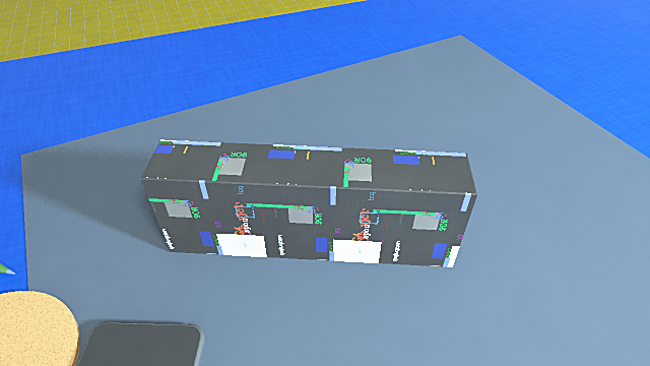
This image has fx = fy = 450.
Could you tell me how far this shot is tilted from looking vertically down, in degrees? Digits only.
45
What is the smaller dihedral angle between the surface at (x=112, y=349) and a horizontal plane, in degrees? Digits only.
0
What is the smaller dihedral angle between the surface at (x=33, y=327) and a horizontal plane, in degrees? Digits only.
0
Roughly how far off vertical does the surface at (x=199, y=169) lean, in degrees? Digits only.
90
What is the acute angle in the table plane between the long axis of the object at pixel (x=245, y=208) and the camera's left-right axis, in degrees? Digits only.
4
